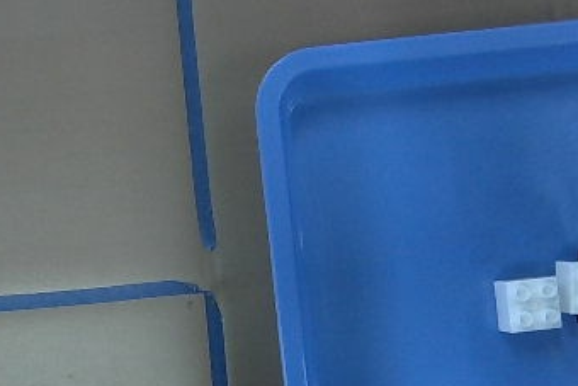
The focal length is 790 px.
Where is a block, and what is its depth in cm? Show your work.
Position in the image: (527, 301)
Opposite edges: (525, 280), (530, 331)
Size in the image = sqrt((530 - 525)^2 + (331 - 280)^2) = 51 px
True size ≈ 3.1 cm
Depth = focal length * true size / size in the image = 790 * 3.1 / 51 = 48.0 cm
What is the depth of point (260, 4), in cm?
51.5
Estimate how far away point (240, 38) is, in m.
0.515
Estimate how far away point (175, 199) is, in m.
0.515
